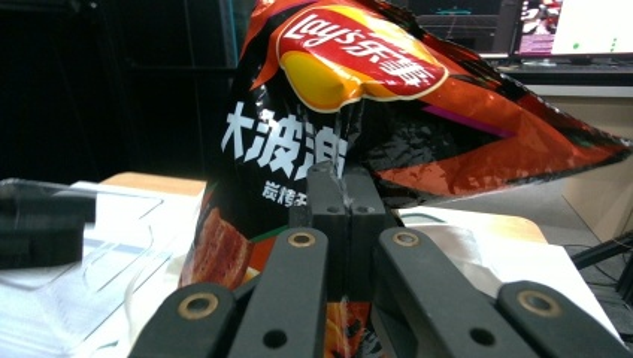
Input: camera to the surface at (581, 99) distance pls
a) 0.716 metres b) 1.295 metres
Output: b
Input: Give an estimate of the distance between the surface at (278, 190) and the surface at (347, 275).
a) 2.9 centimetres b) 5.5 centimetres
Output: b
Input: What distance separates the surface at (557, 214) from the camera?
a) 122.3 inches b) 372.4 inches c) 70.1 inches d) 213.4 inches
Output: c
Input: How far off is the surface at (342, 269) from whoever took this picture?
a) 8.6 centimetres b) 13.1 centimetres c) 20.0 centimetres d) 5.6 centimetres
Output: a
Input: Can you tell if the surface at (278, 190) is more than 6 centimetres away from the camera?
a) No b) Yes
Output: b
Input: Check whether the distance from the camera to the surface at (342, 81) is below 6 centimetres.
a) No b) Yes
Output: a
